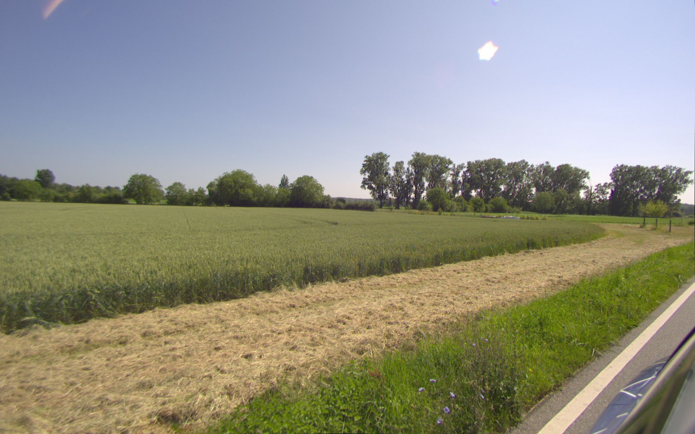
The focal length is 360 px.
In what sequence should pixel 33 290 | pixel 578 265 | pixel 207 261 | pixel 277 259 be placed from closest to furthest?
pixel 33 290
pixel 207 261
pixel 277 259
pixel 578 265

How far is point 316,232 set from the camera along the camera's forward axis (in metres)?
19.4

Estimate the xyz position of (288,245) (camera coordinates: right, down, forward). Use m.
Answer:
(-2.07, 1.20, 13.56)

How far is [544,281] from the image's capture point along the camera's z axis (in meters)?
9.20

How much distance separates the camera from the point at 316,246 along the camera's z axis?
1219cm

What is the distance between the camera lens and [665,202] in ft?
153

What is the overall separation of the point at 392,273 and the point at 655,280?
6.02m

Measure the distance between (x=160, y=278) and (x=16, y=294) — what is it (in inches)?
82.4

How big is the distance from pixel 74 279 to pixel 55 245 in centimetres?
807

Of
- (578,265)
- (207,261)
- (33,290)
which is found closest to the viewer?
(33,290)

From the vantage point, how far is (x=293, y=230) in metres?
20.8

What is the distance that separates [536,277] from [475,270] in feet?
6.81

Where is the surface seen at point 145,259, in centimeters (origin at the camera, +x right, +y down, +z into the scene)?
(-454, 104, 827)

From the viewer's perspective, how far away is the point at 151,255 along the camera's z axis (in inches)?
391

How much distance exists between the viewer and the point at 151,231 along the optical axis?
18387 mm

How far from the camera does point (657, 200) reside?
47106 millimetres

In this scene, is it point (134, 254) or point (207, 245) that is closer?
point (134, 254)

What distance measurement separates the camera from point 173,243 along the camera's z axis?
43.0ft

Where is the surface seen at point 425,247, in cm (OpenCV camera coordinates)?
(309, 124, 1347)

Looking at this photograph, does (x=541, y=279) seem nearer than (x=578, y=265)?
Yes

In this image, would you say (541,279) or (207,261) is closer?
(207,261)

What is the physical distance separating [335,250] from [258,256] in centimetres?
287

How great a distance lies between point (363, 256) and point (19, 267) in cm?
794
